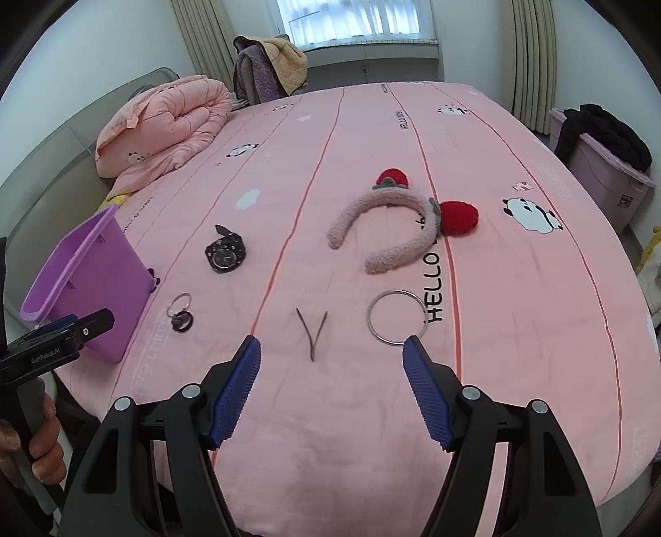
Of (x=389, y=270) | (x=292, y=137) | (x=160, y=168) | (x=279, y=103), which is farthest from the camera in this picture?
(x=279, y=103)

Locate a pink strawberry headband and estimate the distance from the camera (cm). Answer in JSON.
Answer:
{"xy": [431, 224], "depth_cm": 32.0}

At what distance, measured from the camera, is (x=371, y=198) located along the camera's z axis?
394 millimetres

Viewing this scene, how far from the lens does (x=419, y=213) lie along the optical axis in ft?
1.239

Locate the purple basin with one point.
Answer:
[83,281]

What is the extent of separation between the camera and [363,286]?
0.321 m

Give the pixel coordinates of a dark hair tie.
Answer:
(181, 322)

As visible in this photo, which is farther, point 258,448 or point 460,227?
point 460,227

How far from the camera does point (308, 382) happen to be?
25.8cm

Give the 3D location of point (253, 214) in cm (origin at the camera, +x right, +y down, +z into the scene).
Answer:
(-15.7, -13.6, 48.2)

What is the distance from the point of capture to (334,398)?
0.795ft

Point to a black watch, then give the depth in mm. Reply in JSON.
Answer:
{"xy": [225, 254], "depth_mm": 380}

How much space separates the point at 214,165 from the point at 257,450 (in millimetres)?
864

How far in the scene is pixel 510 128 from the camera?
0.541 m

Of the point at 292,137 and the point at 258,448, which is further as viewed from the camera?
the point at 292,137

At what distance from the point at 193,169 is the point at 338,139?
580 mm

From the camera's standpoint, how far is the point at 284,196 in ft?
1.635

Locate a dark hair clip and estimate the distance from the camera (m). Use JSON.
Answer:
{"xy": [312, 348], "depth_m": 0.282}

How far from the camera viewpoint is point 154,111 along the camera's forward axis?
686 mm

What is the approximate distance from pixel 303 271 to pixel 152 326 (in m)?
0.284

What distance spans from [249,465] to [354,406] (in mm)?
132

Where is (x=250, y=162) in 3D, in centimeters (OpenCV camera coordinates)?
(-24.2, -35.6, 67.0)
